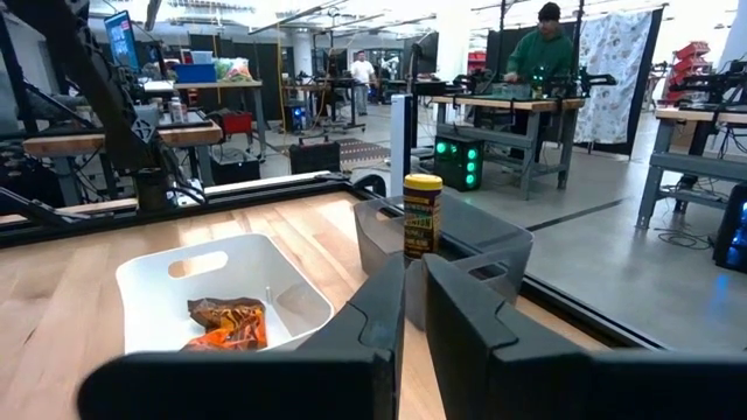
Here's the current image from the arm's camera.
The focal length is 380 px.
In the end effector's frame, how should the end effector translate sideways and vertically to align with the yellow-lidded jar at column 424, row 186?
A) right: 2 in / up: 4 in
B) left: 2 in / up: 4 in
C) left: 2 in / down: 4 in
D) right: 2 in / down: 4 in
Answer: D
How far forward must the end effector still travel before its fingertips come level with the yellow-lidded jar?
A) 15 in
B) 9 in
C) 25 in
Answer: A
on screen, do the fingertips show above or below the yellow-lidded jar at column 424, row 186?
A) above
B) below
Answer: B
